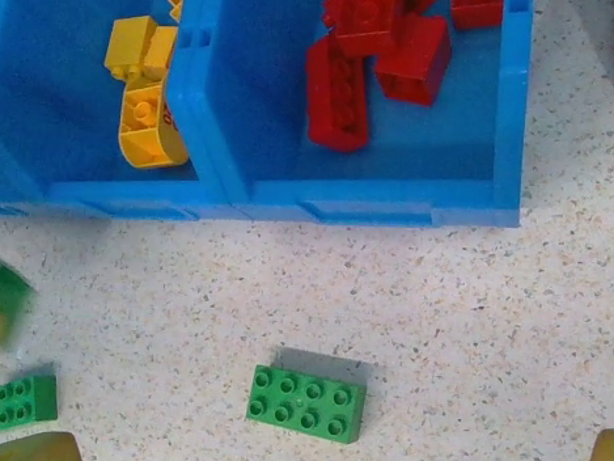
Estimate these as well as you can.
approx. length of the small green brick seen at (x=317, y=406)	6.6 centimeters
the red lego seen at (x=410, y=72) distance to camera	29.0 centimeters
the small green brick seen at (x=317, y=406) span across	3.0 centimeters
